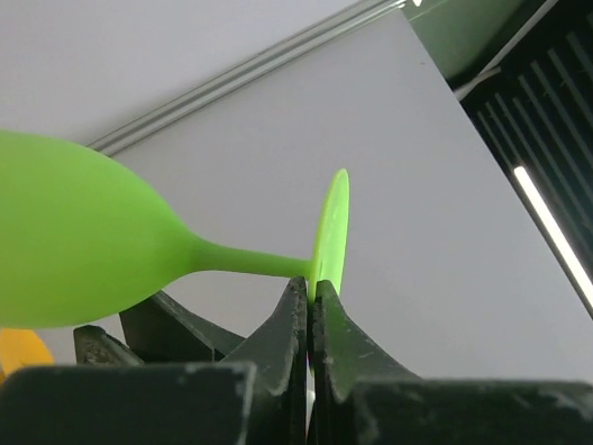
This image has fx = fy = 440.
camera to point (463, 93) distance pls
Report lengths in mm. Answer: approx. 2494 mm
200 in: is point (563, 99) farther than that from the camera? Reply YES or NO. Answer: NO
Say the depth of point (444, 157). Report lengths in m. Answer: approx. 0.762 m
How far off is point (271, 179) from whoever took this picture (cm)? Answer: approx. 78.8 cm
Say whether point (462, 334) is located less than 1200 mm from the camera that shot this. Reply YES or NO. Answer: YES
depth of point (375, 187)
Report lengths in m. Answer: approx. 0.768 m
